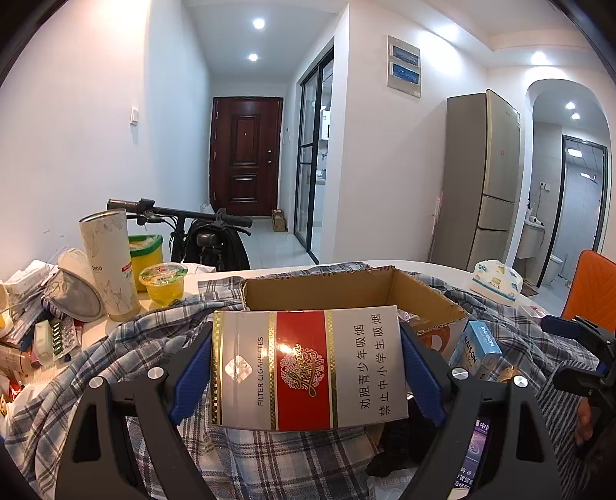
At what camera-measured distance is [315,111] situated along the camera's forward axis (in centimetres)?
214.6

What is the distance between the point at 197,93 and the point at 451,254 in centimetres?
308.4

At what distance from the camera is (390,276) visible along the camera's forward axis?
0.309 meters

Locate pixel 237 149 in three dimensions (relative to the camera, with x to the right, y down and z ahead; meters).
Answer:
(-1.156, -1.836, 3.491)

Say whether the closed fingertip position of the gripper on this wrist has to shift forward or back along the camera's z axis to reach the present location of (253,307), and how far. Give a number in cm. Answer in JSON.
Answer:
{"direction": "forward", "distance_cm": 13.2}

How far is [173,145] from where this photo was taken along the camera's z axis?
5.125 ft

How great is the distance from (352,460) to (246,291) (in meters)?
0.203

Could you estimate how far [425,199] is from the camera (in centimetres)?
167.6

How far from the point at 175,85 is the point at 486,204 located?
252.3 cm

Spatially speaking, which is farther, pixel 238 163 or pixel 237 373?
pixel 238 163

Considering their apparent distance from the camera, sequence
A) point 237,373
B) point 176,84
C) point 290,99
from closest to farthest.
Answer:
point 237,373, point 176,84, point 290,99

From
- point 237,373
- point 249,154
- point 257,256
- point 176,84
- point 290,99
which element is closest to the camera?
point 237,373

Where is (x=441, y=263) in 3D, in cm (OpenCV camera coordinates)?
(110.9, 2.7, 174.5)

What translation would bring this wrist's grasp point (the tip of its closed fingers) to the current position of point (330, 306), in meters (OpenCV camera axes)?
(0.029, 0.024, 0.163)

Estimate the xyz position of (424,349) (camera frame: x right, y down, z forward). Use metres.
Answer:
(0.049, 0.037, 0.086)

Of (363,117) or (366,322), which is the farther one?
(363,117)

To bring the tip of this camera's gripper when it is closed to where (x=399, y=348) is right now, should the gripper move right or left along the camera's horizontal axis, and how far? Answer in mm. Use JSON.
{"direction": "right", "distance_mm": 41}

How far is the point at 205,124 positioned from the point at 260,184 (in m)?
1.404

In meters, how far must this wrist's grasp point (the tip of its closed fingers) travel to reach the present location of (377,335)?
0.045

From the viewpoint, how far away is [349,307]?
0.303 meters

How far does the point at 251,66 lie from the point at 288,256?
9.100ft

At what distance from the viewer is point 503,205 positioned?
53.03 inches

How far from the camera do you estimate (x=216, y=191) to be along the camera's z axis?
3.644 meters

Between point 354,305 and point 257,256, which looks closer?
point 354,305

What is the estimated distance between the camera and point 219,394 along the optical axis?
86mm

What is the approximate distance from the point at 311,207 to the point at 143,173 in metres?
1.828

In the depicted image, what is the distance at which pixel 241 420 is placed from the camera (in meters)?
0.080
